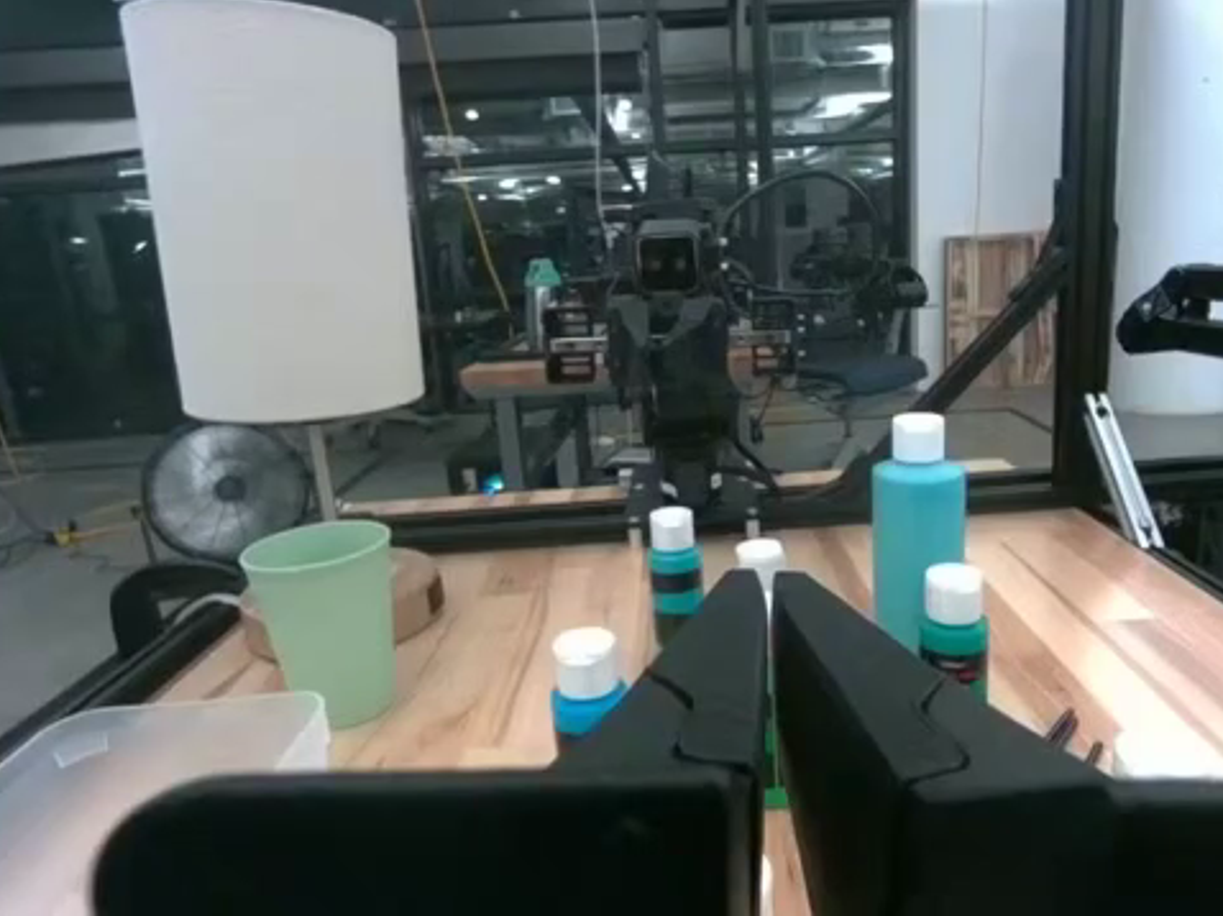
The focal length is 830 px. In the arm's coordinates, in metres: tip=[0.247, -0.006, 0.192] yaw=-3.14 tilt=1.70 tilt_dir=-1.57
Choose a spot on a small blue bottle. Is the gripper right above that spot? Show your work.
Small blue bottle: at (587, 694)
Where the gripper would land: below the image
Offset right in the image ≈ -0.072 m
Offset up in the image ≈ 0.217 m
Image right, in the arm's axes = (cos(yaw), sin(yaw)) = (cos(-3.14), sin(-3.14)) = (-1.000, -0.002)
Image up, in the arm's axes = (-sin(yaw), cos(yaw)) = (0.002, -1.000)
Move = offset right * image right + offset up * image up = -0.072 * (-1.000, -0.002) + 0.217 * (0.002, -1.000) = (0.072, -0.217) m
New position = tip + move = (0.247, -0.006) + (0.072, -0.217) = (0.319, -0.223) m
Distance to move = sqrt(0.072^2 + (-0.217)^2) = 0.229 m
Lined up (within 0.02 m)? 0.229 >= 0.02, so no
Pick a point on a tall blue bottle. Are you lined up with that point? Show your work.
Tall blue bottle: at (917, 479)
Where the gripper would land: below the image
Offset right in the image ≈ 0.093 m
Offset up in the image ≈ 0.320 m
Image right, in the arm's axes = (cos(yaw), sin(yaw)) = (cos(-3.14), sin(-3.14)) = (-1.000, -0.002)
Image up, in the arm's axes = (-sin(yaw), cos(yaw)) = (0.002, -1.000)
Move = offset right * image right + offset up * image up = 0.093 * (-1.000, -0.002) + 0.320 * (0.002, -1.000) = (-0.092, -0.320) m
New position = tip + move = (0.247, -0.006) + (-0.092, -0.320) = (0.155, -0.326) m
Distance to move = sqrt((-0.092)^2 + (-0.320)^2) = 0.333 m
Lined up (within 0.02 m)? 0.333 >= 0.02, so no
